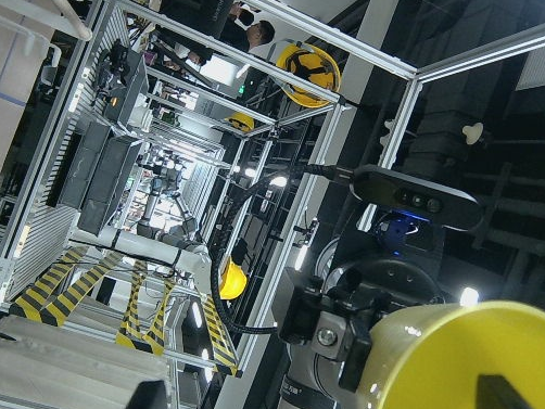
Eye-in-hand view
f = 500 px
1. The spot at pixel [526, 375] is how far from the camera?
Approx. 17.2 centimetres
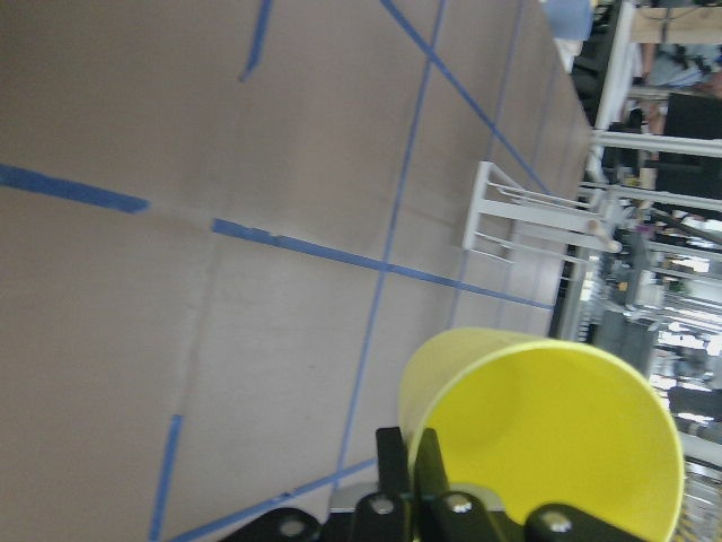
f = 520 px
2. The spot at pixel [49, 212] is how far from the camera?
Approx. 26.9 centimetres
